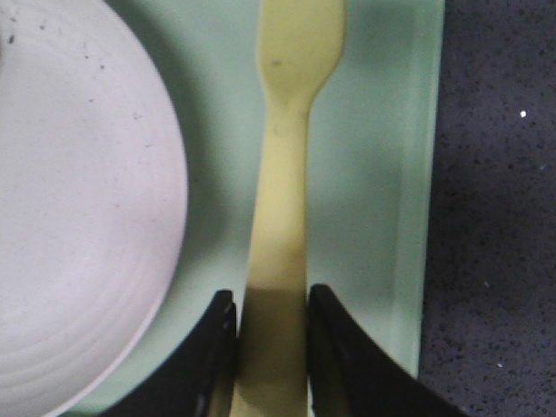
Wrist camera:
Query: Please tell me the depth of pixel [527, 253] as seen from the camera.
Result: ~198 mm
Query: So how far away from us is pixel [154, 355] in this picture?
Result: ~197 mm
Query: What's the depth to pixel [415, 63]?
Result: ~192 mm
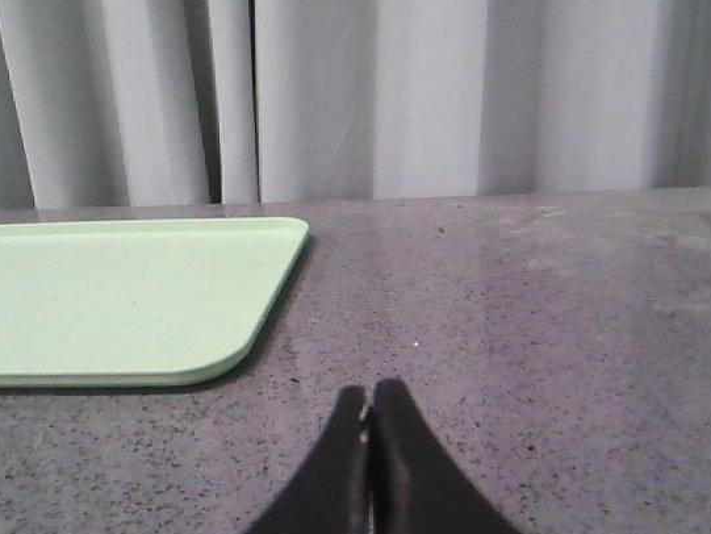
Query: Please tell me the depth of pixel [57, 496] as seen from the camera.
Result: ~267 mm
Query: So how far away from us is pixel [643, 382] in this picture?
Result: ~316 mm
Query: What's the depth to pixel [454, 178]?
Result: ~665 mm
